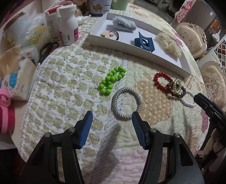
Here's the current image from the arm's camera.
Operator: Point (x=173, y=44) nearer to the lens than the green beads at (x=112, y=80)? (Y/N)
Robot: N
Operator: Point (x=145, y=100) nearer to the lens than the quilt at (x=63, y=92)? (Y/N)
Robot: N
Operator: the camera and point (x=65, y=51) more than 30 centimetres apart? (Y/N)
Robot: N
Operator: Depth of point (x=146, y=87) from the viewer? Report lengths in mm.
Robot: Around 180 millimetres
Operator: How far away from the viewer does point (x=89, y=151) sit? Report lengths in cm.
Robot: Around 11.9 centimetres
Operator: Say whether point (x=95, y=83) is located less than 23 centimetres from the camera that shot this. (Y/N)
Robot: Y
